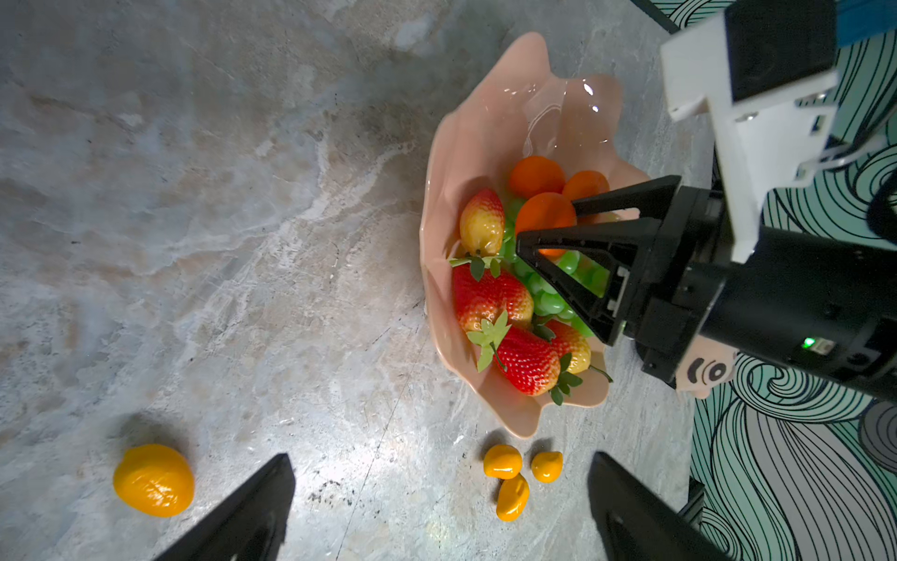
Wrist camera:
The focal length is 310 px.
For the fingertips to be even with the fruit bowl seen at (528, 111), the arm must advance 0.201 m.
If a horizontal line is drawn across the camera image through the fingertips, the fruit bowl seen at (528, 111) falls above it.
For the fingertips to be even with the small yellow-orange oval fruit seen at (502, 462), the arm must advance 0.118 m.
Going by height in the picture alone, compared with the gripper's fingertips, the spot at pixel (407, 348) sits higher.
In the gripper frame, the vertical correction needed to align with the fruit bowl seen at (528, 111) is 0.091 m up.
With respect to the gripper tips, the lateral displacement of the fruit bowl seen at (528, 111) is 0.064 m right.
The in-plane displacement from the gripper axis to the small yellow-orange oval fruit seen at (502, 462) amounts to 0.054 m right and 0.164 m down.
